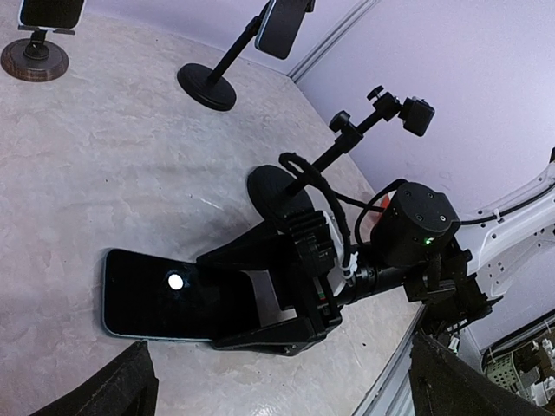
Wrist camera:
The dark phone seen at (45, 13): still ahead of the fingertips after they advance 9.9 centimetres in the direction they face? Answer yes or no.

Yes

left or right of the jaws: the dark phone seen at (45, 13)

Left

